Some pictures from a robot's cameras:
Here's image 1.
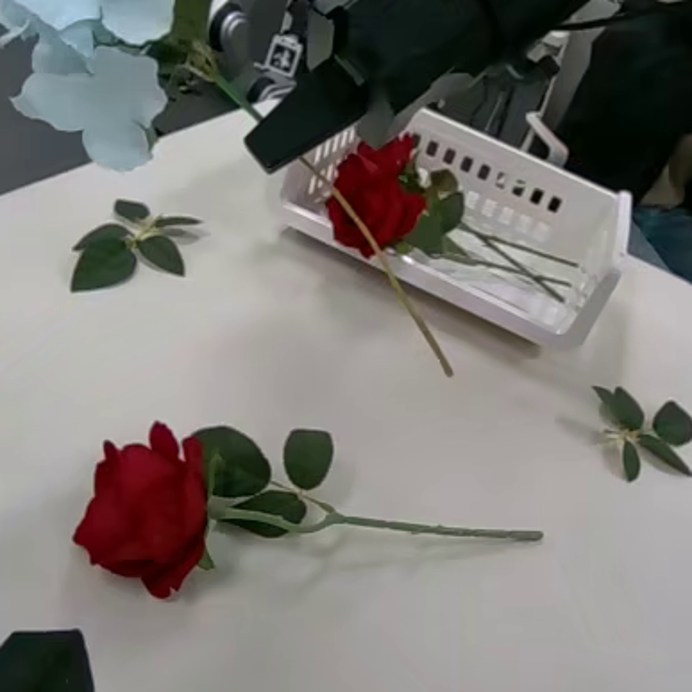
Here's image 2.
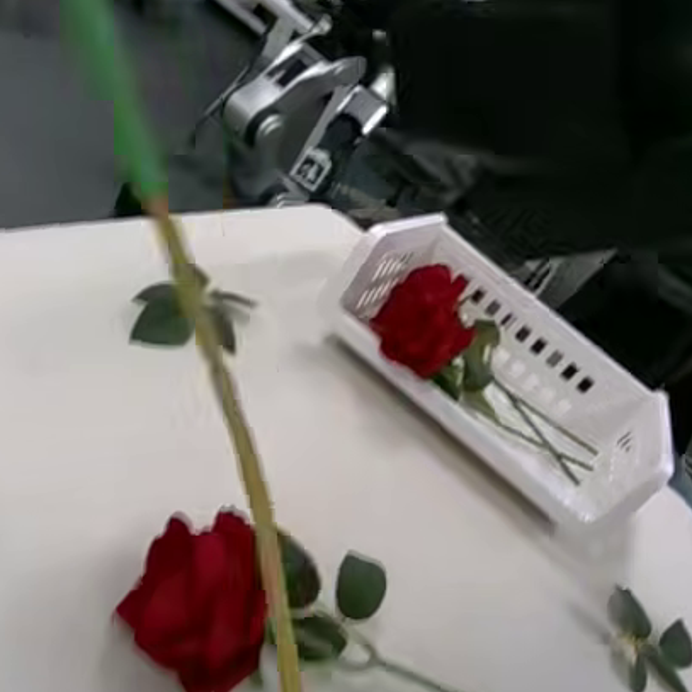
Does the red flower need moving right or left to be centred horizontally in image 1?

Right

